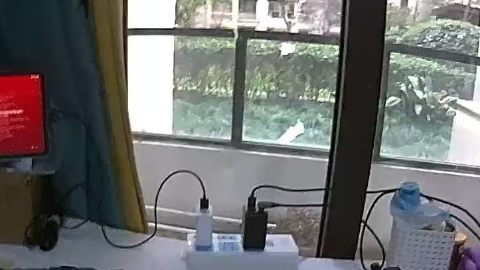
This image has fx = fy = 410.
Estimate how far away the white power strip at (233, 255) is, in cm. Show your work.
Real size: about 19.6 cm
Endpoints: (182, 255), (300, 256)
Size in the image = sqrt((300 - 182)^2 + (256 - 255)^2) = 118 px
Distance from the camera = focal length * real size / size in the image = 410 * 19.6 / 118 = 68.1 cm
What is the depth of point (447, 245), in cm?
53.8
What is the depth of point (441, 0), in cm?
178.9
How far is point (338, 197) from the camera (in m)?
0.71
